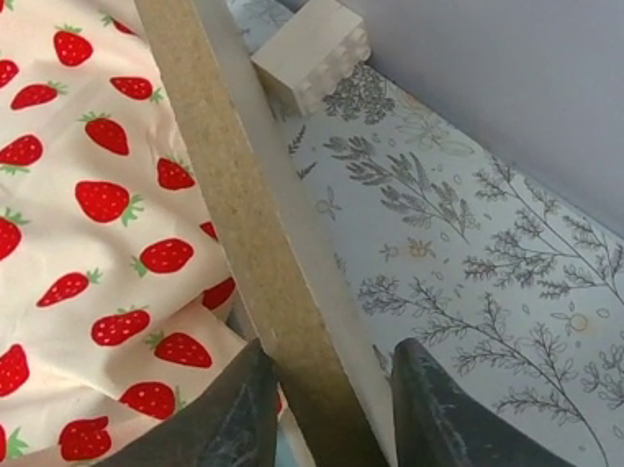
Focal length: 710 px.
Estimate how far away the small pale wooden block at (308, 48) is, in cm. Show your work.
Real size: about 5.0 cm
Edges: (284, 24), (340, 80)
Apparent size = sqrt((340 - 284)^2 + (80 - 24)^2) = 79 px
Depth = focal length * real size / apparent size = 710 * 5.0 / 79 = 44.9 cm
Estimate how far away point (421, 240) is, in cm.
40.5
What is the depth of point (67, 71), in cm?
28.6
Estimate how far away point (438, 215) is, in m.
0.409
